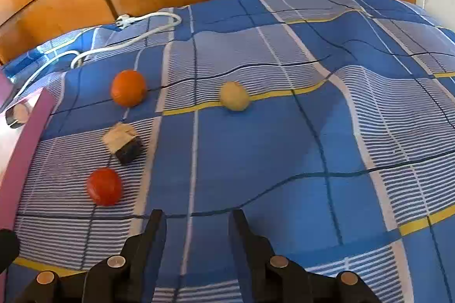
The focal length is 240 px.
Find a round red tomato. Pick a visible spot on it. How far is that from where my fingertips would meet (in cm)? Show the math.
Where the fingertips would meet: pixel (198, 218), depth ≈ 12.9 cm
Round red tomato: pixel (104, 186), depth ≈ 16.1 cm
Ahead = object depth - fingertip depth = 16.1 - 12.9 = 3.2 cm
Right of the fingertips ≈ -6.7 cm
Down from the fingertips ≈ -1.2 cm
Total distance = √(ahead² + right² + down²) = √(3.2² + (-6.7)² + (-1.2)²) = 7.5 cm
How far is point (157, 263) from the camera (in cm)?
8.9
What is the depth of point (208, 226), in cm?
14.2
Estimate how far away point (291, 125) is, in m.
0.18
